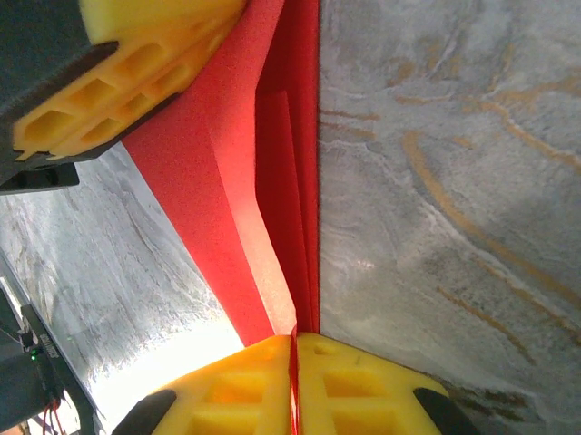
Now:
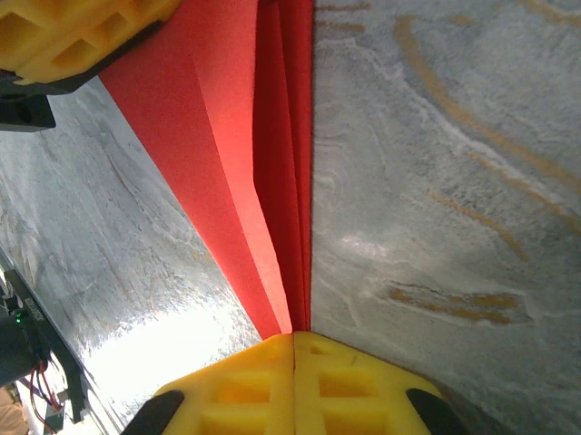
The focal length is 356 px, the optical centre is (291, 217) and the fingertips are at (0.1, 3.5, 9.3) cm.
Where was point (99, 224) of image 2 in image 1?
[117, 273]
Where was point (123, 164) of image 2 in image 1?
[142, 222]
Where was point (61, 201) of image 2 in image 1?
[80, 247]
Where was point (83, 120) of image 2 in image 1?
[105, 177]
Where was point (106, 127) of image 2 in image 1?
[127, 186]
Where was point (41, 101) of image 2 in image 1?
[68, 165]
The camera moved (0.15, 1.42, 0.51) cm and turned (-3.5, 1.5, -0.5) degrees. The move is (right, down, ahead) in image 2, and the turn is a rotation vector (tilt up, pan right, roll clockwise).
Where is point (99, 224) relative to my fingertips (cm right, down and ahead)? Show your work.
Match in image 1: (117, 273)
Lens distortion: small
Without the rotation = (117, 273) rotated by (3.5, -1.5, 0.5) degrees = (106, 250)
Parallax in y = 250 - 224 = 26 px
Pixels from centre = 250 - 217 = 33 px
Depth = (focal length * move down - pixels from centre * move ahead) / parallax = (356 * 1.42 - 33 * 0.51) / 26 = (505.52 - 16.83) / 26 = 488.69 / 26 = 18.8 cm
Right of the camera ≈ -10.3 cm
Down from the camera ≈ 0.3 cm
From the fingertips = (right, down, depth) - fingertips = (-10.3, 0.3, 18.8) - (0.1, 3.5, 9.3) = (-10.4, -3.2, 9.5) cm
Between the fingers? no
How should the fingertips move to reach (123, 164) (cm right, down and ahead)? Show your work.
Match in image 1: (142, 222)
Lens distortion: small
Without the rotation = (142, 222) rotated by (3.5, -1.5, 0.5) degrees = (131, 199)
Parallax in y = 199 - 164 = 35 px
Pixels from centre = 199 - 217 = -18 px
Depth = (focal length * move down - pixels from centre * move ahead) / parallax = (356 * 1.42 - (-18) * 0.51) / 35 = (505.52 - (-9.18)) / 35 = 514.7 / 35 = 14.7 cm
Right of the camera = (x - centre x) * depth / focal length = (123 - 291) * 14.7 / 356 = -6.9 cm
Down from the camera = (y - centre y) * depth / focal length = (164 - 217) * 14.7 / 356 = -2.2 cm
From the fingertips = (right, down, depth) - fingertips = (-6.9, -2.2, 14.7) - (0.1, 3.5, 9.3) = (-7.0, -5.7, 5.4) cm
Between the fingers? no
